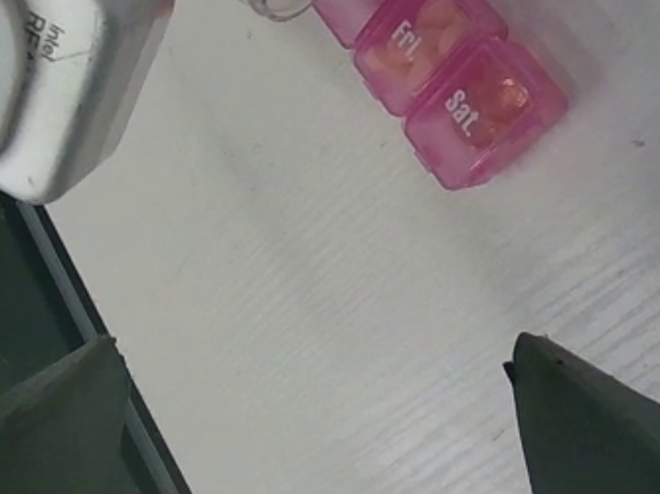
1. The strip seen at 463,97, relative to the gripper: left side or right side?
right
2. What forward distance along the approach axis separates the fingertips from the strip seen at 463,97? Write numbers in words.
nine centimetres
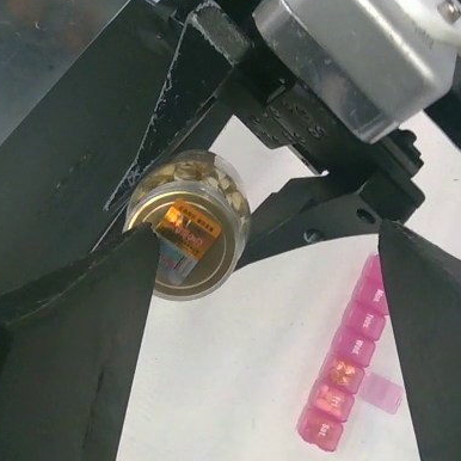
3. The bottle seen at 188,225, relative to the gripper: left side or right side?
left
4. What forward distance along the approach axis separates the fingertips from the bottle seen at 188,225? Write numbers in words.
one centimetre
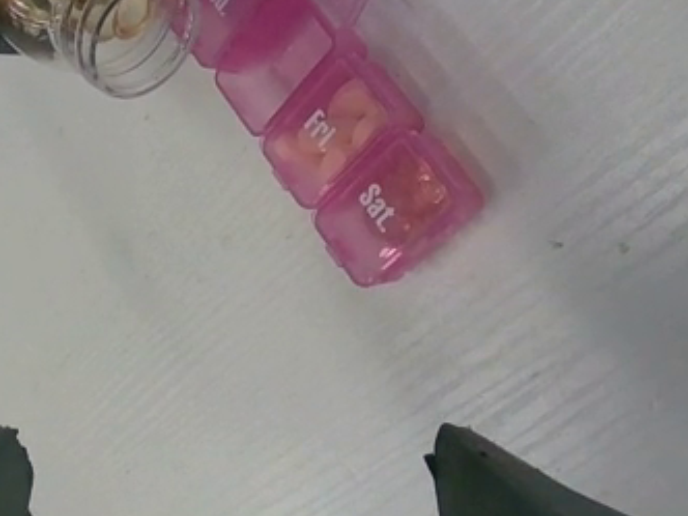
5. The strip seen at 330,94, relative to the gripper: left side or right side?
right
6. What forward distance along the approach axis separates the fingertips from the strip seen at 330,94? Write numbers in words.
twelve centimetres
